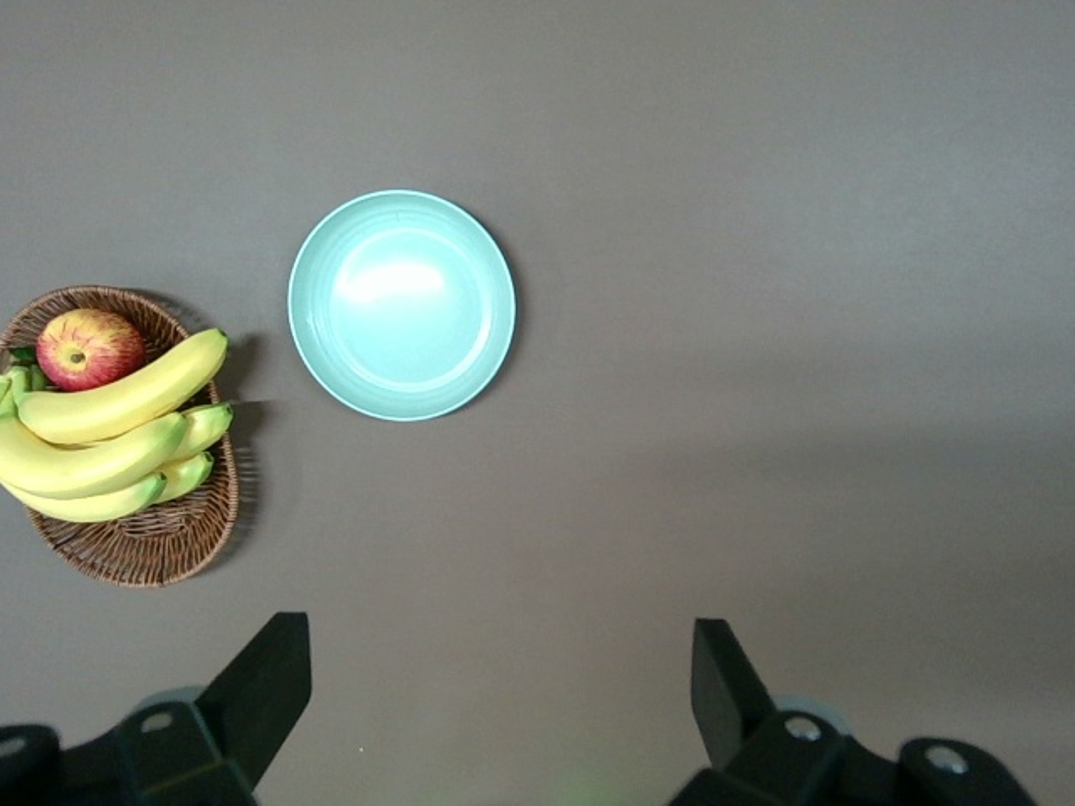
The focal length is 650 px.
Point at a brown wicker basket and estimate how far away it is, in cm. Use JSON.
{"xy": [158, 546], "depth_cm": 61.7}
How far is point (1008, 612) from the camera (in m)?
0.628
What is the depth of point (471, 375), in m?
0.580
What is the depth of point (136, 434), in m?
0.520
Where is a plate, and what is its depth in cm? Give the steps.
Position in the image: (400, 293)
Endpoints: (401, 190), (401, 420)
Apparent size = 420 - 190 = 230 px
Physical size ≈ 19.8 cm
Depth = focal length · physical size / apparent size = 650 · 19.8 / 230 = 56.0 cm
